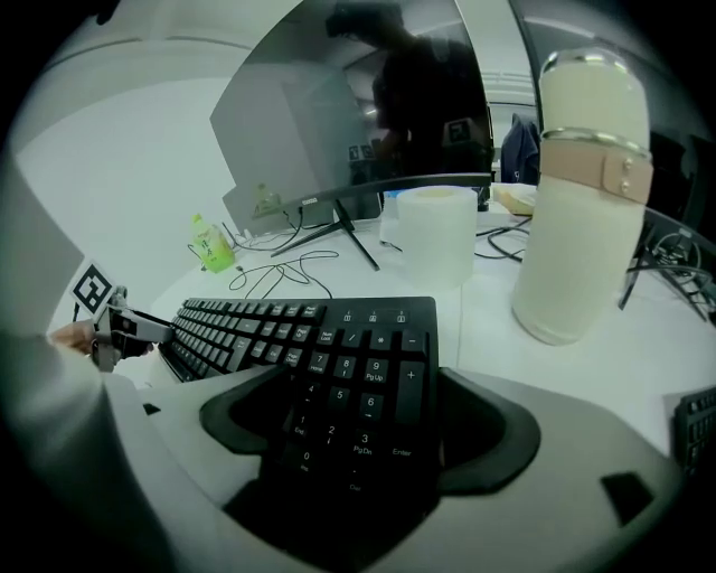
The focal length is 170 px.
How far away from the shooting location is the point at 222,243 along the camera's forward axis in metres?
0.452

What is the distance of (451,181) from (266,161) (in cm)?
37.8

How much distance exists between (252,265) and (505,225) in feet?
2.083

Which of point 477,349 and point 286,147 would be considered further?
point 286,147

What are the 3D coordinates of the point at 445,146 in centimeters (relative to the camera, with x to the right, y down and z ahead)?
(10.5, -16.8, 15.7)

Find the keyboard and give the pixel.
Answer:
[336, 358]

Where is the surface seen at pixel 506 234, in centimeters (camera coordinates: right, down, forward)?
(28.2, -9.6, 25.6)

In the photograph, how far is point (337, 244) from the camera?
0.389m

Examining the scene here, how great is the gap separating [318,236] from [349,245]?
11.2 centimetres

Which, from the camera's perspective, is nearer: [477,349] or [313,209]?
[477,349]

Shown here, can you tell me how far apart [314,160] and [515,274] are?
0.367 m

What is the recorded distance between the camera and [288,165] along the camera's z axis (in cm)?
29.0

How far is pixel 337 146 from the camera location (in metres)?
0.222

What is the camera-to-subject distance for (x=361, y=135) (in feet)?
0.639

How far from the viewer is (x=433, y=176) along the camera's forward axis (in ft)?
0.619

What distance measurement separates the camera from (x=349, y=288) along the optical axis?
0.254 m

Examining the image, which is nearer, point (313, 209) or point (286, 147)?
point (286, 147)

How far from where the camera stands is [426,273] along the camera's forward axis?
0.615ft
